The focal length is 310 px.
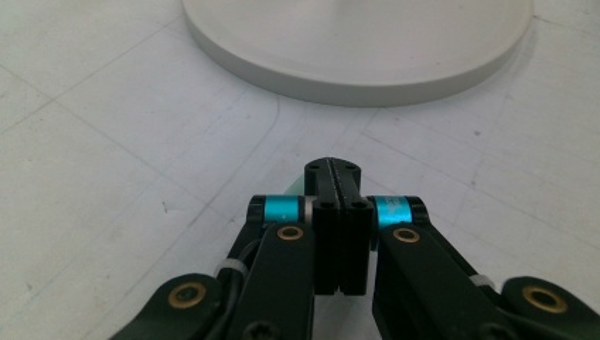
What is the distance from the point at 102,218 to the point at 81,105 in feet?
0.21

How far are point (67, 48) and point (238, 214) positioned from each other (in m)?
0.14

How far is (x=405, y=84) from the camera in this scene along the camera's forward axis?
0.14m

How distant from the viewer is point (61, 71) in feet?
0.51

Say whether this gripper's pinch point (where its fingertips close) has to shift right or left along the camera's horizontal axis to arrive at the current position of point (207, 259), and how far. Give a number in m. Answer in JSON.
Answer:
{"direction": "left", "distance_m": 0.041}

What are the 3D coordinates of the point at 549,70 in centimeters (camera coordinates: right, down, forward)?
(12.9, -5.2, 15.8)

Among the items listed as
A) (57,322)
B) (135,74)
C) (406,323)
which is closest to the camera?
(406,323)

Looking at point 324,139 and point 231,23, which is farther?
point 231,23

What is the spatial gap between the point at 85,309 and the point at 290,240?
78 mm

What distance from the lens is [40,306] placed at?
0.10m

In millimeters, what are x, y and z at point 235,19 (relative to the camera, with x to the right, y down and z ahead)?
(-34, -80, 161)

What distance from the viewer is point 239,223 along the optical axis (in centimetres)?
11.2

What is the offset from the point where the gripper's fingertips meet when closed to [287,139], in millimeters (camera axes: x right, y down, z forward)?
(-15, -21, 19)

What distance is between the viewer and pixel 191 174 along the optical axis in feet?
0.40

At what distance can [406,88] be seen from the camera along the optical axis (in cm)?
13.7

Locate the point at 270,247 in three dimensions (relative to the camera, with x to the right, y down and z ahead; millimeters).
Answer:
(-6, 15, 62)

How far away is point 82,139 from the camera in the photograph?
0.434ft

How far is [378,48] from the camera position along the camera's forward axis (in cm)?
14.9

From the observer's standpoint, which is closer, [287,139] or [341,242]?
[341,242]

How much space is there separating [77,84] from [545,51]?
0.807ft

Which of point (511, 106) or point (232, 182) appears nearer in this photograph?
point (232, 182)

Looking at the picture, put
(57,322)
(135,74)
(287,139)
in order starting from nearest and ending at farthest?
1. (57,322)
2. (287,139)
3. (135,74)

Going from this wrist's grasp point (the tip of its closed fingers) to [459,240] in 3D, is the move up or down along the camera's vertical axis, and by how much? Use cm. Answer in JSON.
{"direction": "down", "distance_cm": 1.7}

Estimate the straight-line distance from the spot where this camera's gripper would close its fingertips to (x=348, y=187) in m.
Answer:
0.03

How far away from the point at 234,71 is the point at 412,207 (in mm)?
114

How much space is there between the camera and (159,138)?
0.436ft

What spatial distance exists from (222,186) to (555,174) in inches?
5.26
